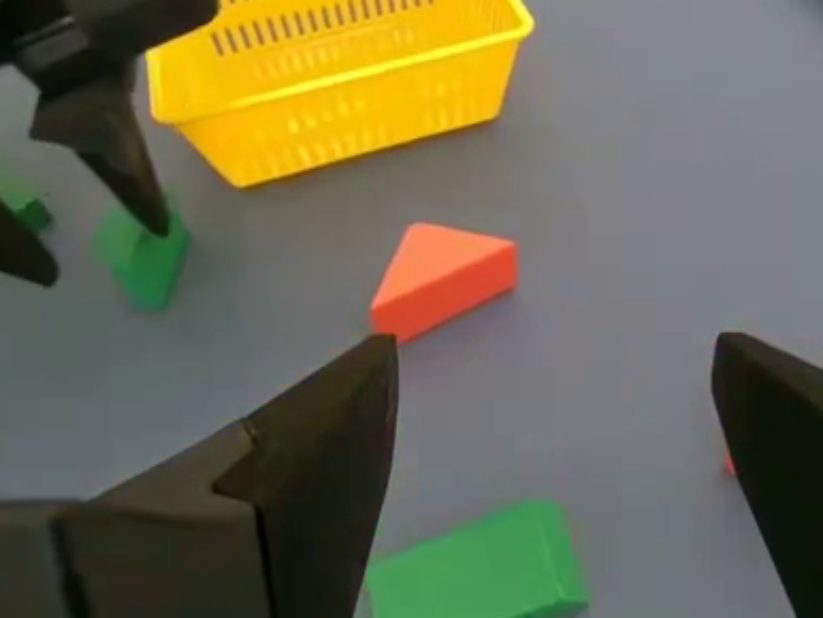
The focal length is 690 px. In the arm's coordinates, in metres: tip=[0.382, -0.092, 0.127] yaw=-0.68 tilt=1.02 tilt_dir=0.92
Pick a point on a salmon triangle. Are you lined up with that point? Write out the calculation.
Salmon triangle: at (442, 267)
Going straight down, the gripper lands at: (543, 546)
Error right in the image: about -0.032 m
Error up in the image: about 0.090 m
Image right, in the arm's axes = (cos(yaw), sin(yaw)) = (cos(-0.68), sin(-0.68)) = (0.778, -0.629)
Image up, in the arm's axes = (-sin(yaw), cos(yaw)) = (0.629, 0.778)
Move = error right * image right + error up * image up = -0.032 * (0.778, -0.629) + 0.090 * (0.629, 0.778) = (0.032, 0.090) m
Target = tip + move = (0.382, -0.092) + (0.032, 0.090) = (0.414, -0.002) m
Distance to move = sqrt(0.032^2 + 0.090^2) = 0.096 m
Lined up (within 0.02 m)? 0.096 >= 0.02, so no
